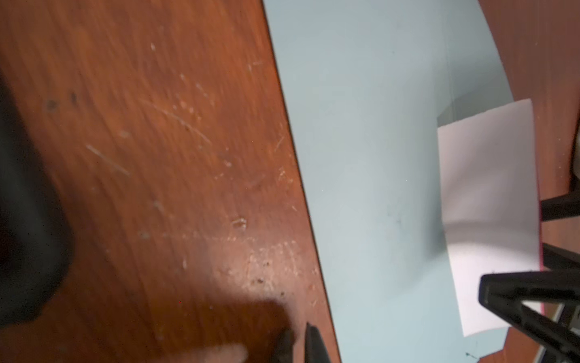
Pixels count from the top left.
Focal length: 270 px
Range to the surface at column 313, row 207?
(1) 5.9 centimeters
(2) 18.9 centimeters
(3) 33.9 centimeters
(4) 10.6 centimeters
4
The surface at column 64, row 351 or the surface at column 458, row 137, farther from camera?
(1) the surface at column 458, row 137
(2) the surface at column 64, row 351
1
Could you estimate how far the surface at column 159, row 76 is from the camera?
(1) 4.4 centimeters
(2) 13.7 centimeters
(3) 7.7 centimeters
3
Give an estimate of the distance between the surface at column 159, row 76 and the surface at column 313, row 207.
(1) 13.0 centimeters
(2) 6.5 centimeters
2
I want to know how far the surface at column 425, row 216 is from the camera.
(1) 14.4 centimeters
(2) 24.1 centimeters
1
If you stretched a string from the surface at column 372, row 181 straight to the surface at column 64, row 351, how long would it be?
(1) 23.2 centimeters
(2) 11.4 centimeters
2
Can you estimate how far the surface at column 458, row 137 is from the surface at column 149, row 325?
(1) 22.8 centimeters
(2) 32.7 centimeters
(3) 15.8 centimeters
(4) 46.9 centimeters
3
